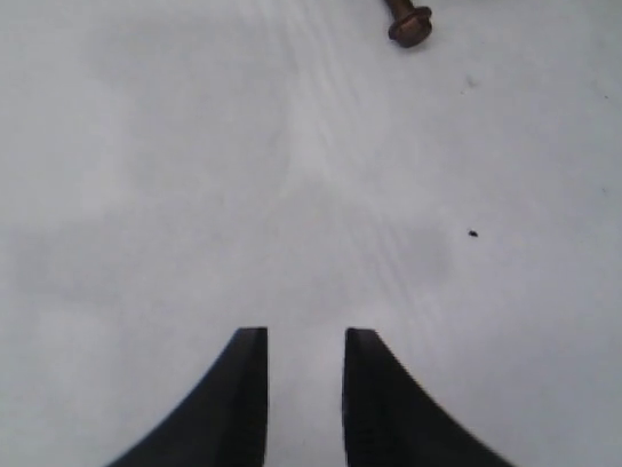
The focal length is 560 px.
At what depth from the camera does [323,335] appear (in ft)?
0.783

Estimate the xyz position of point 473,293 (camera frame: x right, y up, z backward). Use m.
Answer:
(0.072, -0.026, -0.251)

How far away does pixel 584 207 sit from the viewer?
0.875 feet

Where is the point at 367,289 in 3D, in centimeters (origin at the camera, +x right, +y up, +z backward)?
(2.4, -2.4, -24.5)

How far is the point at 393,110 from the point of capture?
264 mm

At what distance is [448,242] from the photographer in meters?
0.255

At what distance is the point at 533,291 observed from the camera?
25.5 cm

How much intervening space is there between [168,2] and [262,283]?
0.448ft

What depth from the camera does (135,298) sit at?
0.231 meters

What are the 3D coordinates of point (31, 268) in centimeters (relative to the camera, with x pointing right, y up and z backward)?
(-11.3, -1.4, -22.8)

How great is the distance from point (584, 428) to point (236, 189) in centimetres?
18.0

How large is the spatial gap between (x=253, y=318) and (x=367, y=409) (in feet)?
0.485

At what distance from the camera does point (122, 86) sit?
0.248 meters

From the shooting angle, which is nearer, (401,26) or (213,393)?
(213,393)

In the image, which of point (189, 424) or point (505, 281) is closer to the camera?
point (189, 424)

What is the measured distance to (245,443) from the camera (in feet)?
0.274

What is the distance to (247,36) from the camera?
261mm

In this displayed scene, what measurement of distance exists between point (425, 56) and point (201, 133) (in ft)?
0.374

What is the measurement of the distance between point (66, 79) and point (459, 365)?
210mm

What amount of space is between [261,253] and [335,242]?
0.108ft
